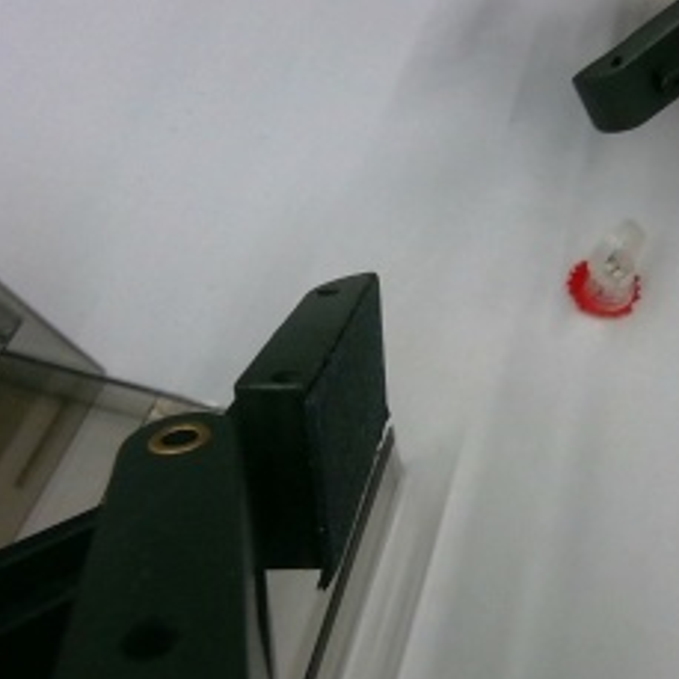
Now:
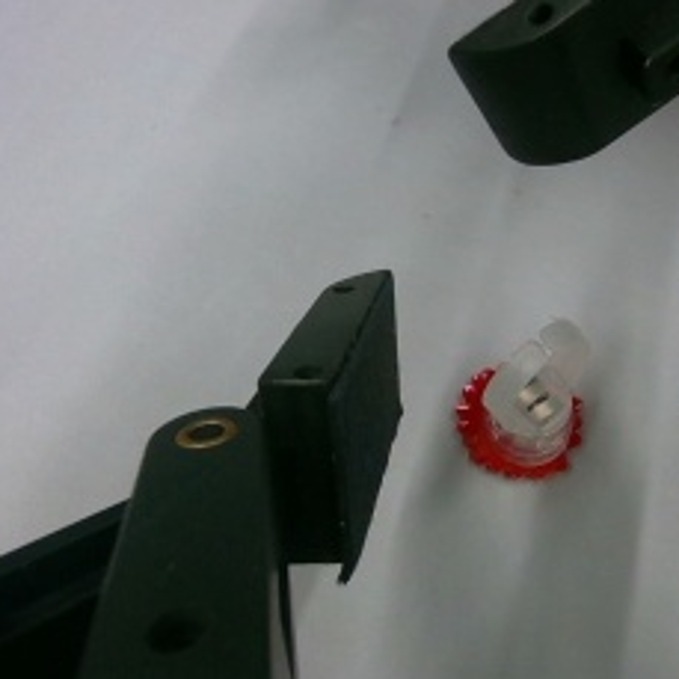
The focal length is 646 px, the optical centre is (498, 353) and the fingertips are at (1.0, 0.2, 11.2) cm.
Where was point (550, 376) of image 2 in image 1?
[621, 256]
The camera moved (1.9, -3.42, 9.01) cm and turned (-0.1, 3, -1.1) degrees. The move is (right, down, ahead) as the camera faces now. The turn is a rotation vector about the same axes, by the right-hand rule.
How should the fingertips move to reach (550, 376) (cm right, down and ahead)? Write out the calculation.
In image 1: (621, 256)
Lens distortion: small
With the camera's turn undone = (621, 256) rotated by (0.1, -3, 1.1) degrees = (588, 258)
Shift in y = 258 - 376 = -118 px
Pixels from centre = 258 - 353 = -95 px
Depth = (focal length × move down - pixels from centre × move ahead) / shift = (646 × (-3.42) - (-95) × 9.01) / (-118) = (-2209.32 - (-855.95)) / (-118) = -1353.37 / (-118) = 11.5 cm
Right of the camera = (x - centre x) × depth / focal length = (550 - 498) × 11.5 / 646 = 0.9 cm
Down from the camera = (y - centre y) × depth / focal length = (376 - 353) × 11.5 / 646 = 0.4 cm
From the fingertips = (right, down, depth) - fingertips = (0.9, 0.4, 11.5) - (1.0, 0.2, 11.2) = (-0.1, 0.2, 0.3) cm
If I closed now, would that point be between the fingertips? yes
